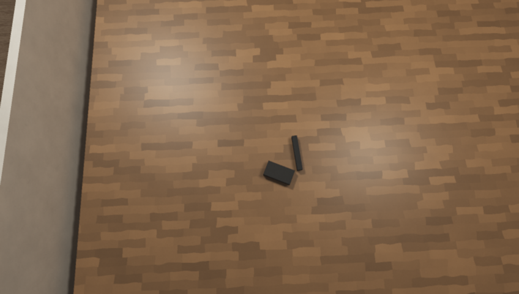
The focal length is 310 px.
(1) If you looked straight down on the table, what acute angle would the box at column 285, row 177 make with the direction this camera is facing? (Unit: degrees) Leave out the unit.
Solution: 70
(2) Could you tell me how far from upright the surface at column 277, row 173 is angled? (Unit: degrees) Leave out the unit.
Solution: 90
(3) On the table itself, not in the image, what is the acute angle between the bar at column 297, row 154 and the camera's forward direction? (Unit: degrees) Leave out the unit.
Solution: 9
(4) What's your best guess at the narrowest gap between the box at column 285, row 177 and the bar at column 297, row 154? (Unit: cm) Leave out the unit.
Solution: 0.7
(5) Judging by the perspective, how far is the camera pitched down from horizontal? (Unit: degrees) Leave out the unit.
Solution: 77
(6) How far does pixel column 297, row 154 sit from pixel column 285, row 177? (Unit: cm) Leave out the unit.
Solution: 6.6
